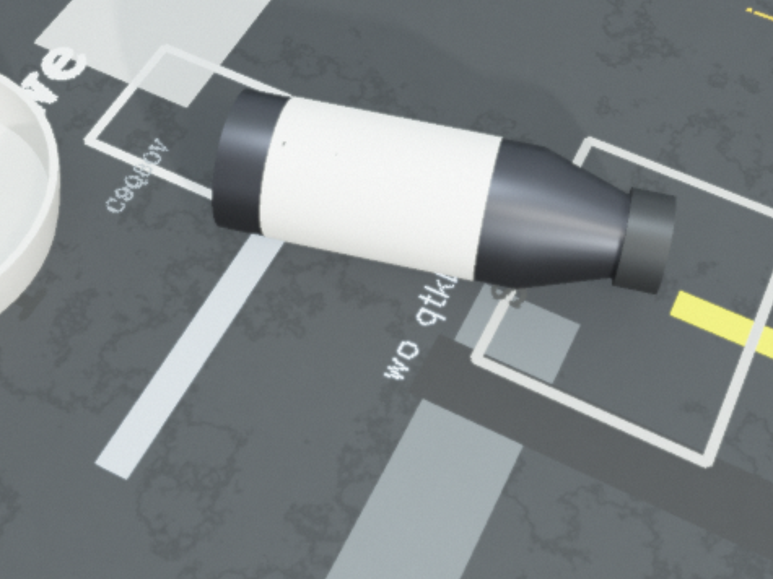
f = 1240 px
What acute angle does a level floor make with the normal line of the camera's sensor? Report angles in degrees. 60
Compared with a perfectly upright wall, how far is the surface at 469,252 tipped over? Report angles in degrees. 18
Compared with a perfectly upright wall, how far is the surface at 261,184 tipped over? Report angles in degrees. 40
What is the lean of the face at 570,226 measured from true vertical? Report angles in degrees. 51
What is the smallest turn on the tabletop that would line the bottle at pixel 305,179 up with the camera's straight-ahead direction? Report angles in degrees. 77
